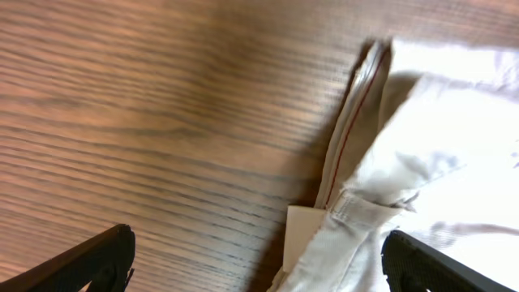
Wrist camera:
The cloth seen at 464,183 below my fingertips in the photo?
no
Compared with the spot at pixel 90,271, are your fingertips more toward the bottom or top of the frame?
top
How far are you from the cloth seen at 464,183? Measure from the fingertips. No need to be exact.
~116mm
